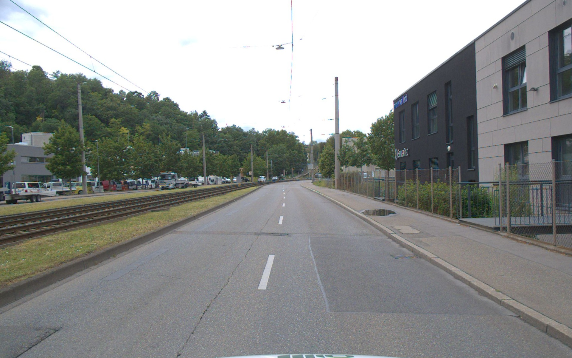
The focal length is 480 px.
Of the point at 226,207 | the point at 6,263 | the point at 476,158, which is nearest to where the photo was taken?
the point at 6,263

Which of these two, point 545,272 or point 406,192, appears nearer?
point 545,272

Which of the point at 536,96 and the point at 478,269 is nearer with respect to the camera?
the point at 478,269

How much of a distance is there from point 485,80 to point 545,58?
5.14 meters

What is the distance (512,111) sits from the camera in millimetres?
19709

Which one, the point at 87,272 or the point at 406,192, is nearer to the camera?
the point at 87,272

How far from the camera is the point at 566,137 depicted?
16.0 metres

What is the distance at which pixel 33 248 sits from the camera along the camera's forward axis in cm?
1004

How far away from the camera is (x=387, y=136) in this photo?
56503 mm

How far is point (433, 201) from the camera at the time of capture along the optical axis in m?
21.0

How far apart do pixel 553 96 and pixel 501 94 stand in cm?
388

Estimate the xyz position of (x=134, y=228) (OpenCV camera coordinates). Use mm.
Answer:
(-4367, 1388, 13449)

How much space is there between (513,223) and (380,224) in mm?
4388

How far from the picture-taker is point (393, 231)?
1317 cm

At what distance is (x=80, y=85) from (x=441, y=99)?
45.8 meters

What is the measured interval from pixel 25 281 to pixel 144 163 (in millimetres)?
74735

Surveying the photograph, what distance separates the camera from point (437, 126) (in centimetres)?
2970

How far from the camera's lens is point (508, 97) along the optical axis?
19860 mm

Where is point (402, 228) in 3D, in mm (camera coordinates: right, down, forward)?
(3169, 1423, 13679)

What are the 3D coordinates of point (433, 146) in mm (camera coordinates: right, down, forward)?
(8872, -1713, 29779)

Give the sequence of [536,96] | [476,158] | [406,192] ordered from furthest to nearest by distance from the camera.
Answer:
1. [476,158]
2. [406,192]
3. [536,96]

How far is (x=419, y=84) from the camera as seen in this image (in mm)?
32573

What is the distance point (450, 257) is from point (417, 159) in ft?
83.8
